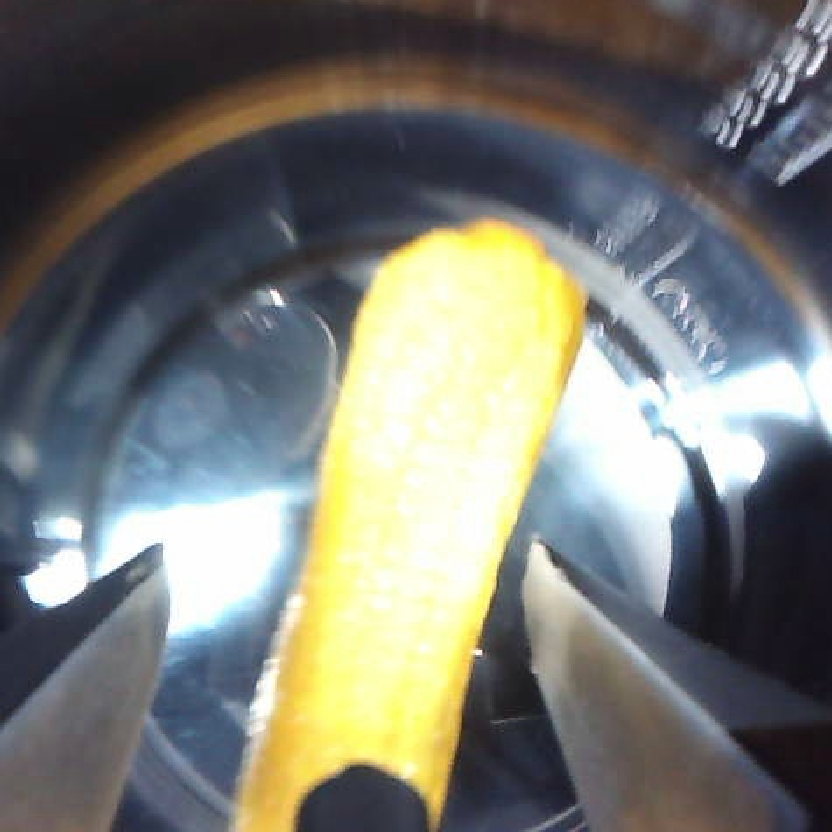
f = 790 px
* **the yellow corn at (x=451, y=519) lateral side:** right
